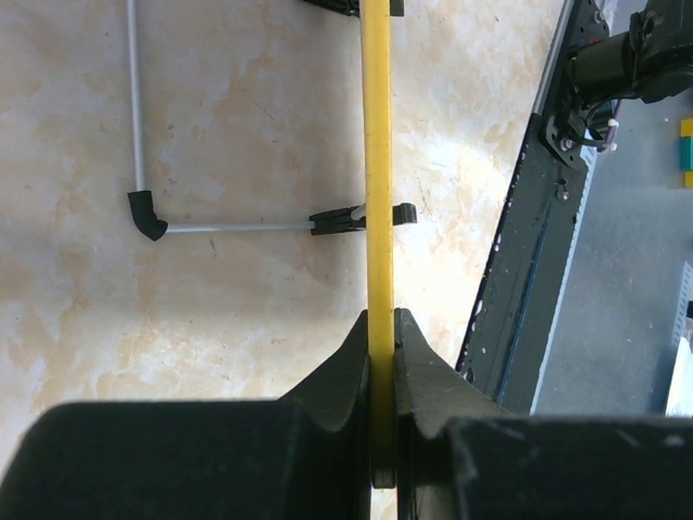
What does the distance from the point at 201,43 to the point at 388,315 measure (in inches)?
8.64

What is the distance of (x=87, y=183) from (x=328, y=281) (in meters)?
0.147

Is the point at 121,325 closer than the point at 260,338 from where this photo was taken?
Yes

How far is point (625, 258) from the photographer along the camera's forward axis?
58.6 centimetres

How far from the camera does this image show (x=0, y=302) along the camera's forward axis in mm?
214

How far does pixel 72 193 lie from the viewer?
0.228 m

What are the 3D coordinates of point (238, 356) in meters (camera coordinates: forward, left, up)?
(0.278, 0.062, -0.056)

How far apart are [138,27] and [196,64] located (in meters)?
0.031

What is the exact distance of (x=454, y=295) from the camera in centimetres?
38.8

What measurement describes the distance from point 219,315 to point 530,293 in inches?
12.13

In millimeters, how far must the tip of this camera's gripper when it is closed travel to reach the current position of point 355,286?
179

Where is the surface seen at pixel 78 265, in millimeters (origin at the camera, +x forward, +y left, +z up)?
(230, 126, -3)

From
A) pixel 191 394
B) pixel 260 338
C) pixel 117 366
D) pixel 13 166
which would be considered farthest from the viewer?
pixel 260 338

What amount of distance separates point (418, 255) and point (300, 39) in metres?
0.173

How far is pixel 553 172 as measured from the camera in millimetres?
474

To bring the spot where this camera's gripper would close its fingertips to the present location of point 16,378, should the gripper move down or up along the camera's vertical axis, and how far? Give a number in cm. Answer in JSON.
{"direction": "down", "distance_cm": 3.3}

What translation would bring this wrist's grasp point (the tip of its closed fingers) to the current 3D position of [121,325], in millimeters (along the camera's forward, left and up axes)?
(93, 124, -13)

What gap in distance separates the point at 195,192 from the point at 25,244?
80mm

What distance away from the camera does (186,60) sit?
0.257 meters

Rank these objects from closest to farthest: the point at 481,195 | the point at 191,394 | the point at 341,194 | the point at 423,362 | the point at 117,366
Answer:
1. the point at 423,362
2. the point at 117,366
3. the point at 191,394
4. the point at 341,194
5. the point at 481,195

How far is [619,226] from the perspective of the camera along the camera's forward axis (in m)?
0.573

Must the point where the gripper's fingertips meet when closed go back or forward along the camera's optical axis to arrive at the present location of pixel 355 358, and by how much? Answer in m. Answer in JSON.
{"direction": "back", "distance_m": 0.046}

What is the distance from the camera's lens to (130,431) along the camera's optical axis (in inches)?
1.33

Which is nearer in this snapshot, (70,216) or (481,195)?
(70,216)

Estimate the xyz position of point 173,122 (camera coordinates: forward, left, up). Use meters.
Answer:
(0.254, 0.090, 0.072)

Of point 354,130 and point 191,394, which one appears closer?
point 191,394

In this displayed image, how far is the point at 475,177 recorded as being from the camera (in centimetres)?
40.3
